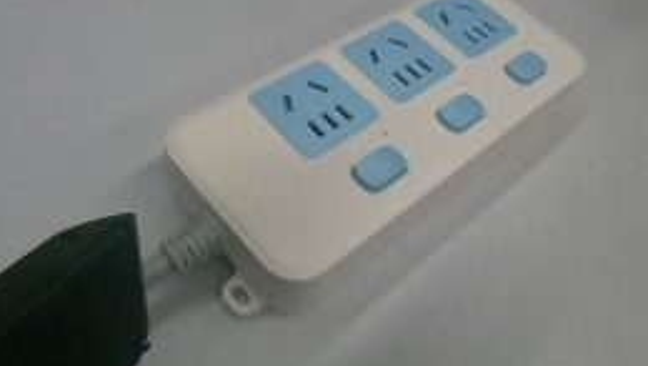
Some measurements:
The strip at (379, 141) — depth, in centimetres?
18.2cm
Say the depth of the spot at (6, 302). Use centimetres.
6.6cm
Depth estimate for the spot at (569, 169), please. Use centimetres.
22.2cm
which is deeper the spot at (93, 164) or the spot at (76, 38)
the spot at (76, 38)
Give me the range from the camera to the spot at (506, 43). Use centimetres.
21.8cm
Less than 60cm between the lens and the spot at (609, 6)? Answer yes or no.
yes
